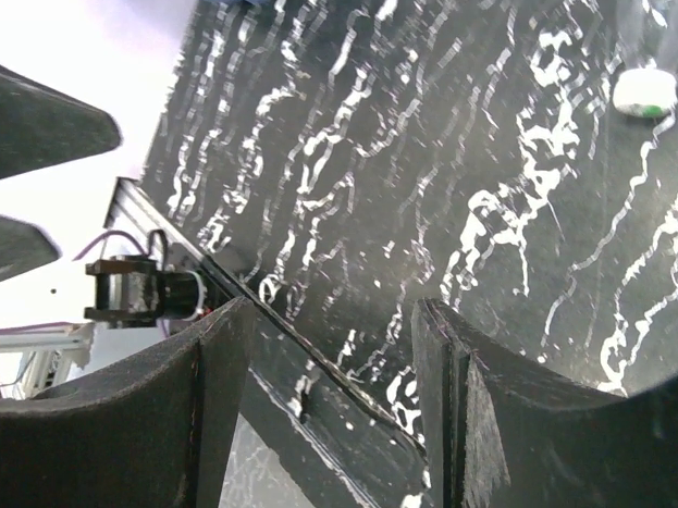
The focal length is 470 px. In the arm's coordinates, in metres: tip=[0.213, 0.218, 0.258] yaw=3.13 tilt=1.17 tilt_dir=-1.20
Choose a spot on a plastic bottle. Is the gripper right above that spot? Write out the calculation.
Plastic bottle: pixel (668, 15)
Spot straight below the gripper: (569, 312)
Error right in the image ~ 0.082 m
Error up in the image ~ 0.174 m
Image right, in the arm's axes = (cos(yaw), sin(yaw)) = (cos(3.13), sin(3.13)) = (-1.000, 0.012)
Image up, in the arm's axes = (-sin(yaw), cos(yaw)) = (-0.012, -1.000)
Move = error right * image right + error up * image up = 0.082 * (-1.000, 0.012) + 0.174 * (-0.012, -1.000) = (-0.084, -0.173) m
New position = tip + move = (0.213, 0.218) + (-0.084, -0.173) = (0.129, 0.045) m
Length of the move = sqrt((-0.084)**2 + (-0.173)**2) = 0.192 m
Lined up (within 0.02 m)? 0.192 >= 0.02, so no
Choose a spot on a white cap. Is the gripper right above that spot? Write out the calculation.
White cap: pixel (645, 86)
Spot straight below the gripper: (569, 312)
Error right in the image ~ 0.066 m
Error up in the image ~ 0.134 m
Image right, in the arm's axes = (cos(yaw), sin(yaw)) = (cos(3.13), sin(3.13)) = (-1.000, 0.012)
Image up, in the arm's axes = (-sin(yaw), cos(yaw)) = (-0.012, -1.000)
Move = error right * image right + error up * image up = 0.066 * (-1.000, 0.012) + 0.134 * (-0.012, -1.000) = (-0.068, -0.133) m
New position = tip + move = (0.213, 0.218) + (-0.068, -0.133) = (0.145, 0.085) m
Length of the move = sqrt((-0.068)**2 + (-0.133)**2) = 0.149 m
Lined up (within 0.02 m)? 0.149 >= 0.02, so no
